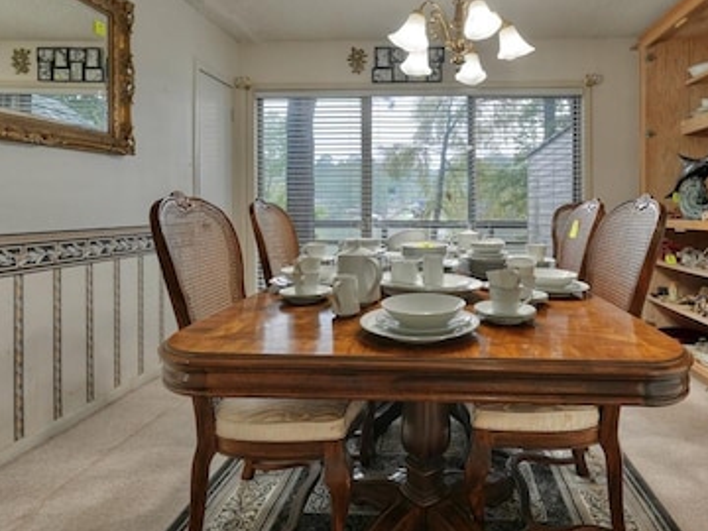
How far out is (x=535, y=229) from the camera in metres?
3.57

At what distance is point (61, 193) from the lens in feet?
7.56

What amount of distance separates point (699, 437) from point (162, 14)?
3560 millimetres

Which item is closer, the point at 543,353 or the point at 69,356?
the point at 543,353

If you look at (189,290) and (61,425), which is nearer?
(189,290)

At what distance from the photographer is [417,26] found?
1.73 meters

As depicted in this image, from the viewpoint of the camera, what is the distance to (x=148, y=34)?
9.08ft

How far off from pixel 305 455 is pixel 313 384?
0.42 m

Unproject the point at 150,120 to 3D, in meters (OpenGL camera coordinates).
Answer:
(-1.13, 0.86, -2.86)

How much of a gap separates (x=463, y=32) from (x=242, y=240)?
258 cm

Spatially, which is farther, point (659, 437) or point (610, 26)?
point (610, 26)

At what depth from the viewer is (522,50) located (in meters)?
1.83

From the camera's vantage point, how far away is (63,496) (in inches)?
74.6

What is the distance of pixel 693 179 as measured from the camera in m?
2.56

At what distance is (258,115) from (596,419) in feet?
11.1

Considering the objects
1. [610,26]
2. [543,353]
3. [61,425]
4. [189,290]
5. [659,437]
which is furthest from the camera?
[610,26]

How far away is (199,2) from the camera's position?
3.05 m

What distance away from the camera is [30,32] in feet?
6.82

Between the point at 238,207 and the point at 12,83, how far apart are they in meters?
1.98

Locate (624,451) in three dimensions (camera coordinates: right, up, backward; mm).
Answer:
(1127, -753, -1892)

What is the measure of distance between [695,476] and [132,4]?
336cm

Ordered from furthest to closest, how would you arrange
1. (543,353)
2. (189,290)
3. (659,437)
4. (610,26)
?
(610,26) → (659,437) → (189,290) → (543,353)

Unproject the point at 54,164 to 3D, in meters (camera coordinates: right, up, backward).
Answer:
(-1.26, 0.46, -2.24)
